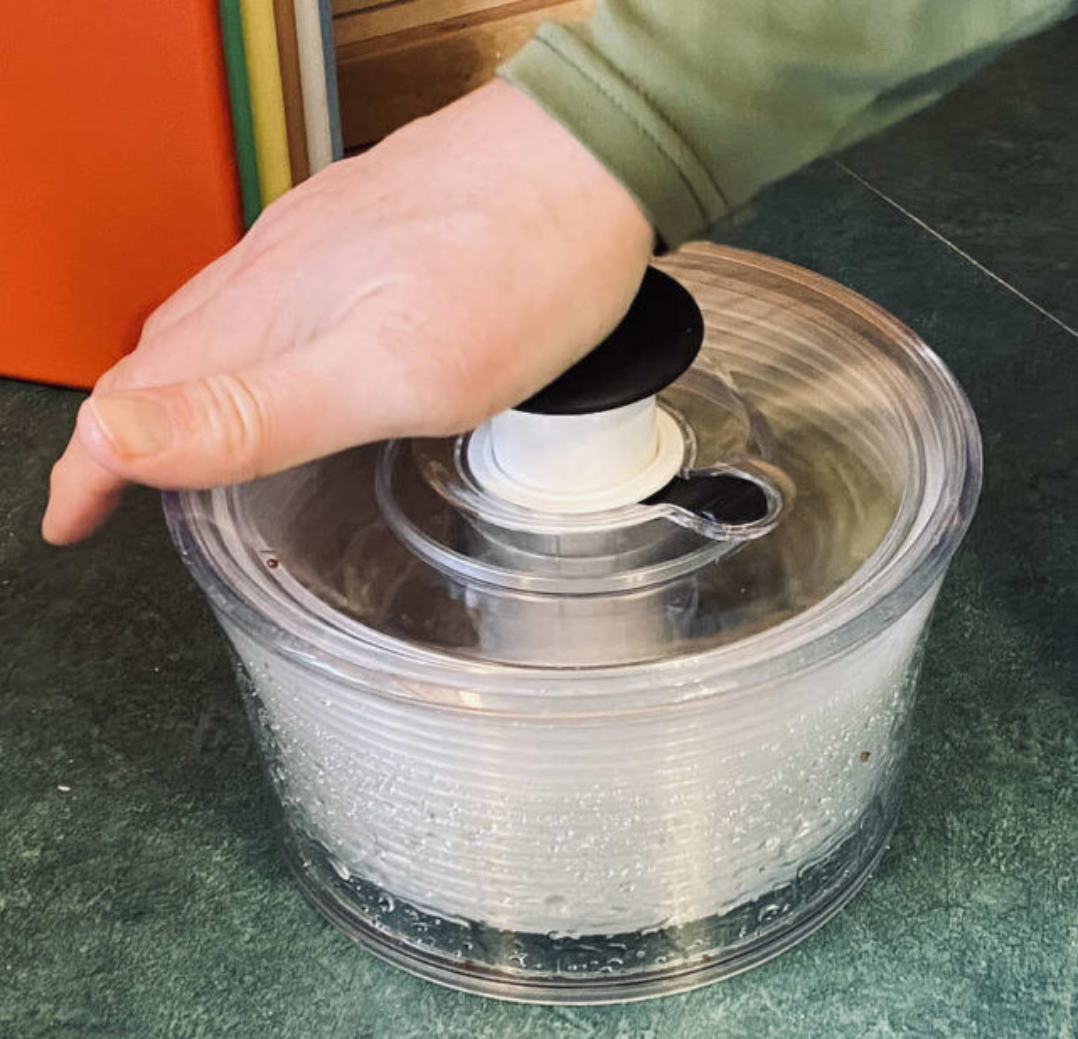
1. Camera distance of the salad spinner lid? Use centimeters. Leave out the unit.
79.8
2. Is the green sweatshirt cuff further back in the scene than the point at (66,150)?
No
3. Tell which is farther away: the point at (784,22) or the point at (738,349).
point at (738,349)
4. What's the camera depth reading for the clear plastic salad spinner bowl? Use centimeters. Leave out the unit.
77.6
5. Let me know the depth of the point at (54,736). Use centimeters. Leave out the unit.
88.4
